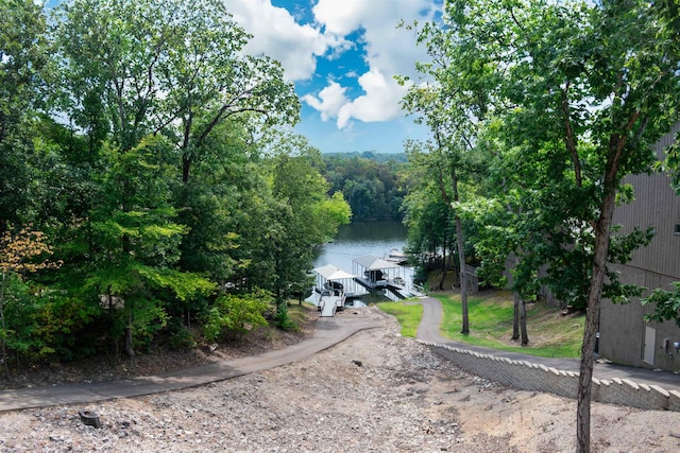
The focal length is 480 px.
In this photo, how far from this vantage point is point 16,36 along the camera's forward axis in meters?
15.3

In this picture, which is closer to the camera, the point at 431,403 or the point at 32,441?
the point at 32,441

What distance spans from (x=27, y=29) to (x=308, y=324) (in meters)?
21.3

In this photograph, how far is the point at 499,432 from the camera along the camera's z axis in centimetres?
1247

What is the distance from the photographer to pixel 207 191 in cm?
1973

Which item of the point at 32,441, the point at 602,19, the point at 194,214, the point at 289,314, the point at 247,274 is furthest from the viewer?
the point at 289,314

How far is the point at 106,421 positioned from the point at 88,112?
11.1 meters

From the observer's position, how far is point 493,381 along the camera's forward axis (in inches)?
672

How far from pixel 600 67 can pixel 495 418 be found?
32.2ft

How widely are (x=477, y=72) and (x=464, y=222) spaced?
3168 cm

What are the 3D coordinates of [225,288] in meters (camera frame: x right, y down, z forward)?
(-6.17, 3.33, 25.88)

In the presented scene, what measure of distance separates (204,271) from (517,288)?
1423 cm

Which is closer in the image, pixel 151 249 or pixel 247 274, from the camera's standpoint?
pixel 151 249

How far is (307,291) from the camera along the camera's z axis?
126 feet

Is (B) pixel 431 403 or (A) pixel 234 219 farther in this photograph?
(A) pixel 234 219

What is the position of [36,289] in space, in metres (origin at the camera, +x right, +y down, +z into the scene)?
(-8.94, 1.85, 14.10)

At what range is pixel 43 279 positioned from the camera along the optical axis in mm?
14719

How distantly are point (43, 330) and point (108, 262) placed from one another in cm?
261

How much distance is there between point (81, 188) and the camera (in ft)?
51.8

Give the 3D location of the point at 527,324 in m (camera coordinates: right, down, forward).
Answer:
(11.29, 5.89, 28.83)

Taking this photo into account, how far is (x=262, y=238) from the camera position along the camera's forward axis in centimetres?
2714

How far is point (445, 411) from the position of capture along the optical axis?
1544 centimetres

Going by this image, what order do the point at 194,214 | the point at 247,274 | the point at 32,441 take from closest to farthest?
1. the point at 32,441
2. the point at 194,214
3. the point at 247,274
